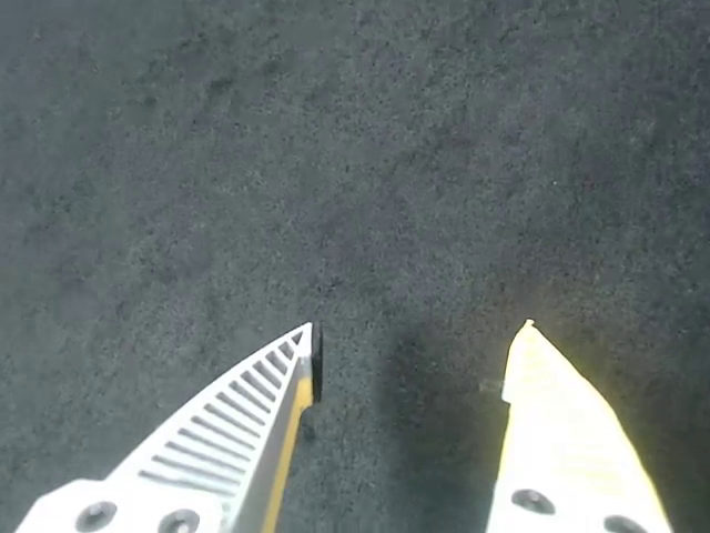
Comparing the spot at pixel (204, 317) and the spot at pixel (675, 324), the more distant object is the spot at pixel (204, 317).
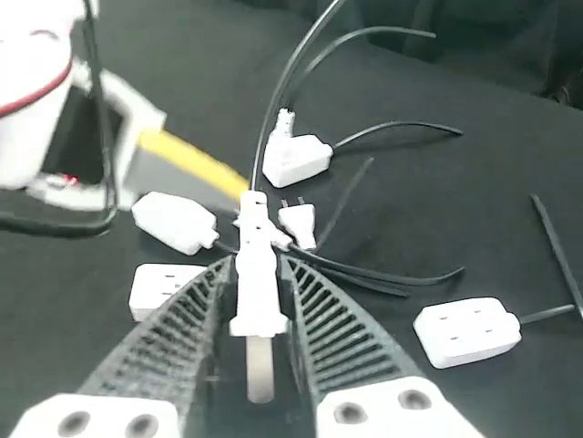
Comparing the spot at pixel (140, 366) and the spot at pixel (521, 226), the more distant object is the spot at pixel (521, 226).
